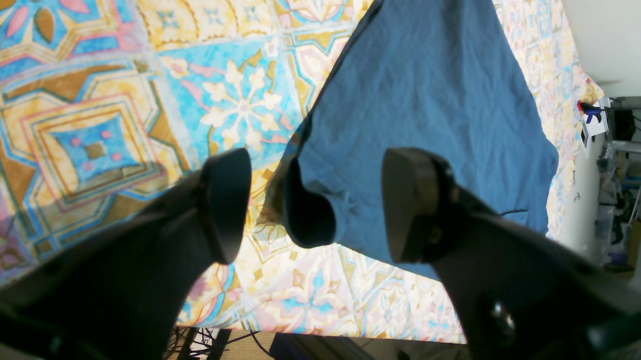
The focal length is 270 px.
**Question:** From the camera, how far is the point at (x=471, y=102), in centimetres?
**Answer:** 39 centimetres

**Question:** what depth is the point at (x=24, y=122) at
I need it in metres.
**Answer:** 0.13 metres

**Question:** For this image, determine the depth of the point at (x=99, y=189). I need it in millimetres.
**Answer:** 153 millimetres

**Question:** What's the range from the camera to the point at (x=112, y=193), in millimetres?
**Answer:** 157 millimetres

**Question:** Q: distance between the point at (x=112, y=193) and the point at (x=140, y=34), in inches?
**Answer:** 4 inches

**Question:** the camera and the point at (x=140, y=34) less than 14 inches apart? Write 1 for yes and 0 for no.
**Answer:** 1

